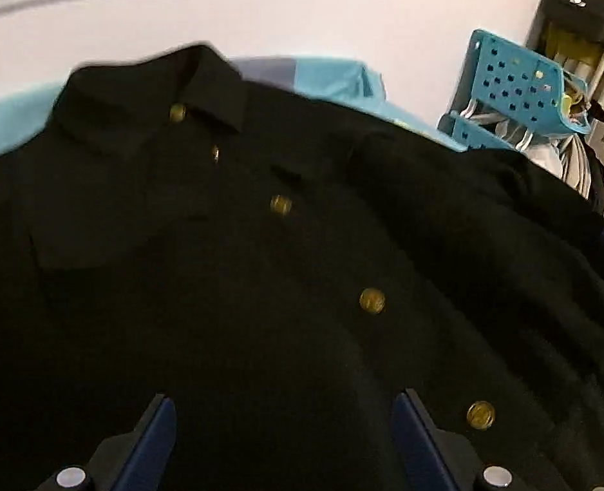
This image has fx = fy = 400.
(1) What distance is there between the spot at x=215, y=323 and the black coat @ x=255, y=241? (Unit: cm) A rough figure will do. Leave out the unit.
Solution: 6
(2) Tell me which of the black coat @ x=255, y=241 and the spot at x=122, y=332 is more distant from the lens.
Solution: black coat @ x=255, y=241
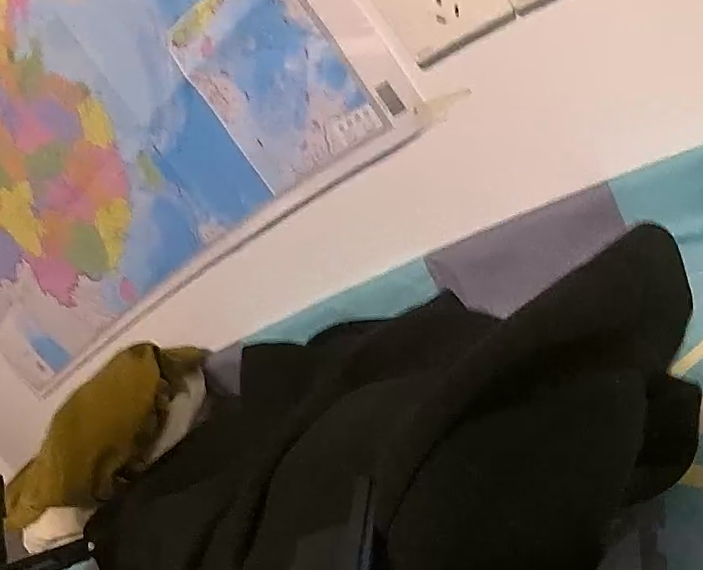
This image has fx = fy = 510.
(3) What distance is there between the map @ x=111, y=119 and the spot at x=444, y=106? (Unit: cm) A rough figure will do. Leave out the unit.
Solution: 33
